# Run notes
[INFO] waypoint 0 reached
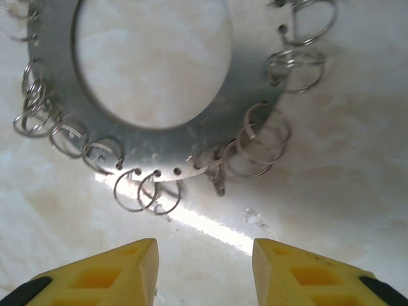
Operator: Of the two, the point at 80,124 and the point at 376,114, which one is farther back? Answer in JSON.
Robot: {"answer": "point at 80,124"}
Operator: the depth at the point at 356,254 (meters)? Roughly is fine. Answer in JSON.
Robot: {"answer_m": 0.12}
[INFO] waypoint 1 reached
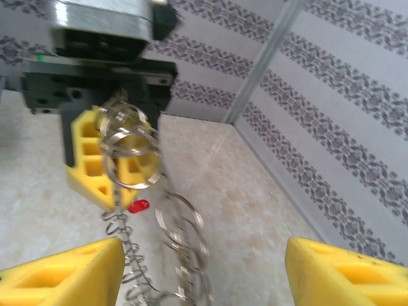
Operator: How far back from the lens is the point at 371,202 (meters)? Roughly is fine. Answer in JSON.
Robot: {"answer_m": 0.59}
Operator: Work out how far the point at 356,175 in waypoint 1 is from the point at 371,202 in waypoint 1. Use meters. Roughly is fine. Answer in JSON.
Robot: {"answer_m": 0.07}
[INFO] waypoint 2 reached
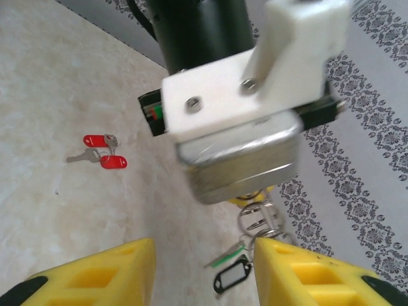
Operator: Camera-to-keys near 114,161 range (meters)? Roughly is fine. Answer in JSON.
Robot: {"answer_m": 0.40}
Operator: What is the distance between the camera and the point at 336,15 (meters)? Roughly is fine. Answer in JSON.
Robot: {"answer_m": 0.06}
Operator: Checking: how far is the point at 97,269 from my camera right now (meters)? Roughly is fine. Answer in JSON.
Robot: {"answer_m": 0.07}
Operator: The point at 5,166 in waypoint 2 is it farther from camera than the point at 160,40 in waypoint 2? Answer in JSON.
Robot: {"answer": true}
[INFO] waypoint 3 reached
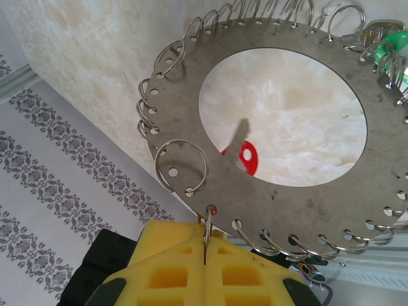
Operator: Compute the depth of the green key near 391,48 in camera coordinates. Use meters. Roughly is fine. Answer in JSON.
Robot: {"answer_m": 0.15}
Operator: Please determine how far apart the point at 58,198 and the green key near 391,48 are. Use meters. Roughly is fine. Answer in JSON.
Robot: {"answer_m": 0.76}
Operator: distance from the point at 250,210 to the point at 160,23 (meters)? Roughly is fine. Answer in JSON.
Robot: {"answer_m": 0.23}
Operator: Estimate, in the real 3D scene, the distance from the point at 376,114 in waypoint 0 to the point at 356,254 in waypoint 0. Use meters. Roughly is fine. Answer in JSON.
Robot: {"answer_m": 0.07}
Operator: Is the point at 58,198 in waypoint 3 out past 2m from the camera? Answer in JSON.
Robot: {"answer": false}
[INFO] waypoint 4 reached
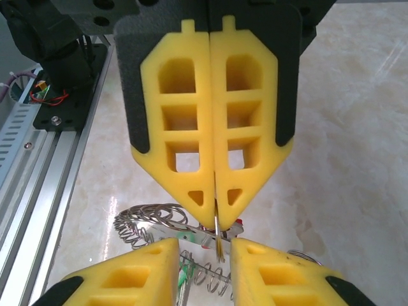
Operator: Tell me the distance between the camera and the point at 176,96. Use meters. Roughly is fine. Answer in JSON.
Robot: {"answer_m": 0.07}
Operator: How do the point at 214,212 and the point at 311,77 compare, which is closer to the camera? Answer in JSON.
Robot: {"answer": "point at 214,212"}
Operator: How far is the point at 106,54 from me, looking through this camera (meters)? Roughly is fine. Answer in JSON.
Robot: {"answer_m": 0.45}
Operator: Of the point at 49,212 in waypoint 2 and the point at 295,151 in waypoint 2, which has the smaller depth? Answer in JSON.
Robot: {"answer": "point at 295,151 in waypoint 2"}
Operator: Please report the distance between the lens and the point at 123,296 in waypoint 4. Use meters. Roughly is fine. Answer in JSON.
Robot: {"answer_m": 0.06}
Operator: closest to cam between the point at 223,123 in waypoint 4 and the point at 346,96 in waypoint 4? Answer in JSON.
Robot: {"answer": "point at 223,123 in waypoint 4"}
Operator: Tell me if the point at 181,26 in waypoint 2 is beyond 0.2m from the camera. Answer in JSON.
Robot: {"answer": false}
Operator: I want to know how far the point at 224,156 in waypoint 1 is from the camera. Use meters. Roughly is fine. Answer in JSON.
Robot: {"answer_m": 0.78}
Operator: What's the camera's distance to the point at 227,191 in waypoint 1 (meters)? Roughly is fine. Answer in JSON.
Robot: {"answer_m": 0.65}
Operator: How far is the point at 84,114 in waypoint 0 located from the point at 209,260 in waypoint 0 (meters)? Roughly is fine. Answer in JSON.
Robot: {"answer_m": 0.11}
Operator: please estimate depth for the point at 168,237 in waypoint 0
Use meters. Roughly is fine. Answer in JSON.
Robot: {"answer_m": 0.15}
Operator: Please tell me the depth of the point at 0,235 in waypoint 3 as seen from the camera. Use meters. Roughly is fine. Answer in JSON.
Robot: {"answer_m": 0.61}
